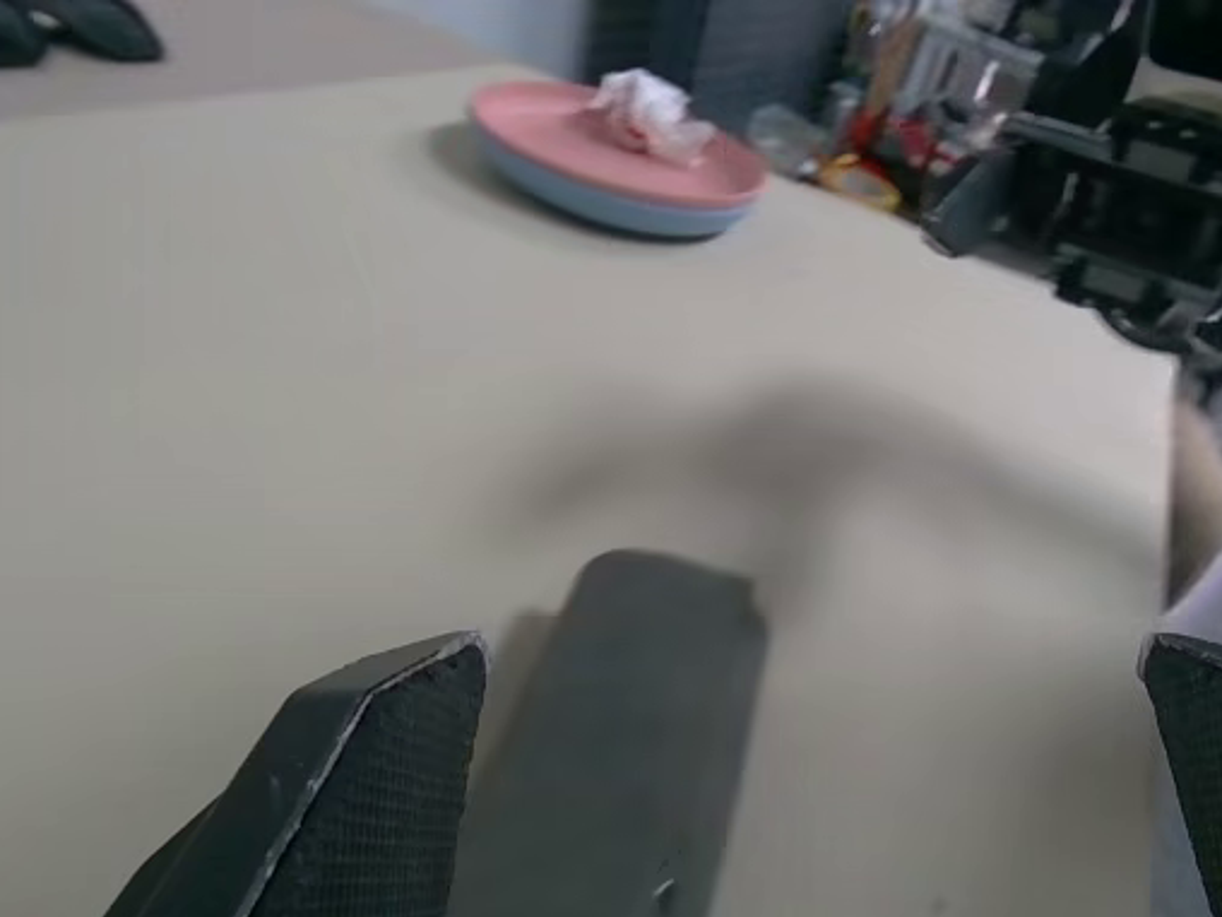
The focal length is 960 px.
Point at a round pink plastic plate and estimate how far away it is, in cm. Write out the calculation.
Location: (542, 119)
Edge pixels: (472, 96), (757, 193)
Apparent span = √((757 − 472)² + (193 − 96)²) = 301 px
Actual span ≈ 18.7 cm
Distance = focal length × actual span / apparent span = 960 × 18.7 / 301 = 59.6 cm
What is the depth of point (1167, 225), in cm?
27.4
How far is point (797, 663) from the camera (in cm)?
30.9
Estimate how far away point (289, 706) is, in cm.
7.5
